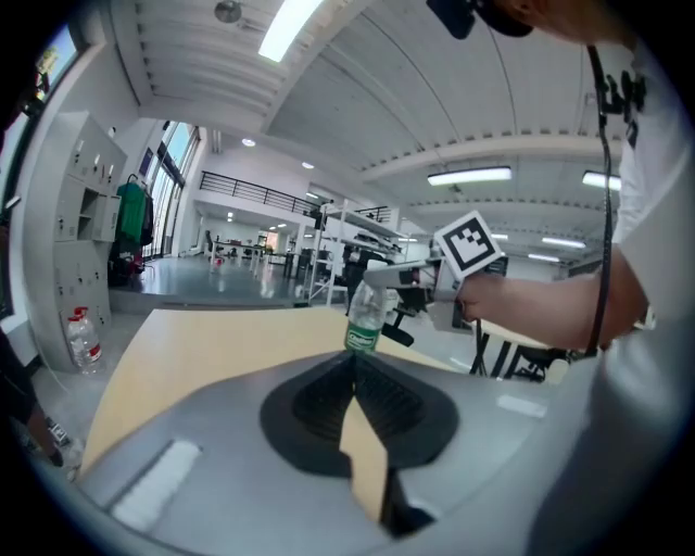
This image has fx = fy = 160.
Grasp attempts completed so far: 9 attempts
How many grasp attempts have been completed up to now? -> So far, 9 attempts have been completed.
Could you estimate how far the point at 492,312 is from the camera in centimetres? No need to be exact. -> ~19 cm
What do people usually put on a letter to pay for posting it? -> A postage stamp
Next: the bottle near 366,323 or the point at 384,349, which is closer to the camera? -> The bottle near 366,323
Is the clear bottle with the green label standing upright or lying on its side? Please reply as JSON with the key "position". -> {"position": "upright"}
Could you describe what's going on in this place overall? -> This is a fisheye view of a bright, spacious indoor workspace with a high white ceiling, strip lights and a railed upper level. In front, dark gripper fingers sit over a light wooden table, while a person's arm reaches in from the right with a device carrying a black-and-white square marker. Grey lockers stand along the left side.
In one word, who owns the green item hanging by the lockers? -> Unknown
